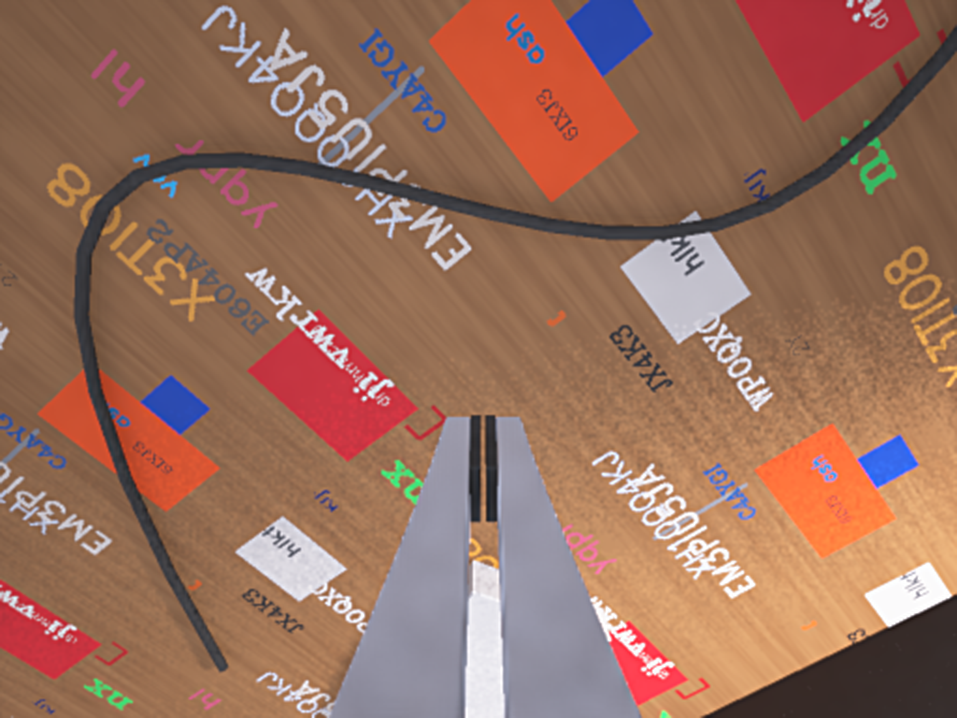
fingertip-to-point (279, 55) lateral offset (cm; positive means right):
-6.9
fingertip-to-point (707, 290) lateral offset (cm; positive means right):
9.0
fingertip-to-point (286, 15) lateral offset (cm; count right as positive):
-6.5
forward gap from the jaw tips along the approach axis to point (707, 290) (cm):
11.2
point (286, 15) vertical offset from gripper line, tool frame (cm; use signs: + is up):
9.1
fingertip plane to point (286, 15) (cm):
11.2
